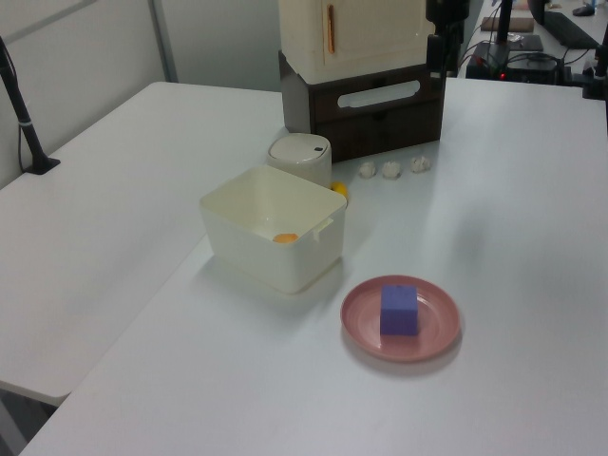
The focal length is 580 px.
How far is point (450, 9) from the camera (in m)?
0.985
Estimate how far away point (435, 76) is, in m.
1.045
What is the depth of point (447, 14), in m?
0.991
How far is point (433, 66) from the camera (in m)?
1.017
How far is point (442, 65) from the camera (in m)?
1.027
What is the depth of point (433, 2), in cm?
99.1
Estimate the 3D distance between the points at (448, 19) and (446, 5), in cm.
2.4
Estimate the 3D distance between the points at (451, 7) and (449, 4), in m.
0.006
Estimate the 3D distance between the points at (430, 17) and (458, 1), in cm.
5.3
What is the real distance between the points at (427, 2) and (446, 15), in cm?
4.5
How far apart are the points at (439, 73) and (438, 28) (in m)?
0.077
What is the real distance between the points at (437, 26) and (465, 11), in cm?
5.2
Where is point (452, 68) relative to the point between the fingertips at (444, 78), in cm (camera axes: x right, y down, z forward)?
2.3, -2.5, 2.7
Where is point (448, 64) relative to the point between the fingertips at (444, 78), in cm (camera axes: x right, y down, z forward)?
1.5, -3.4, 2.5
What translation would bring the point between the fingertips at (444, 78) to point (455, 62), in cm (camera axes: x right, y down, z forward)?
2.6, -3.5, 1.7
